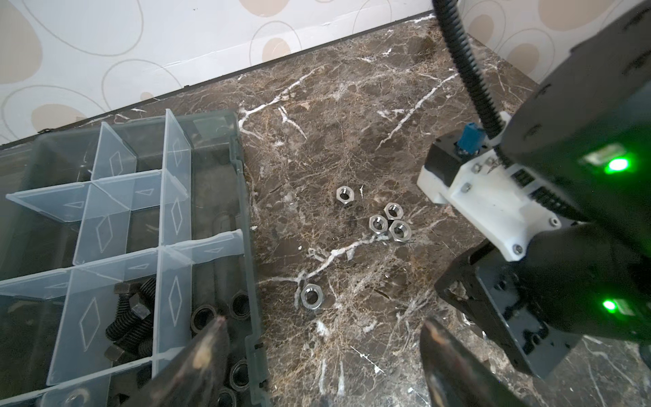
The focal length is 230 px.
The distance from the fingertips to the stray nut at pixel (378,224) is 7 inches.
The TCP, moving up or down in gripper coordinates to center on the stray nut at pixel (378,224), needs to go 2 inches down.
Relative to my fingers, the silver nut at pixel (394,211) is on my right.
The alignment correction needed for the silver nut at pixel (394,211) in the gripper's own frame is 3 inches to the right and 2 inches down.
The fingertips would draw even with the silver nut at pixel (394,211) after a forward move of 7 inches.
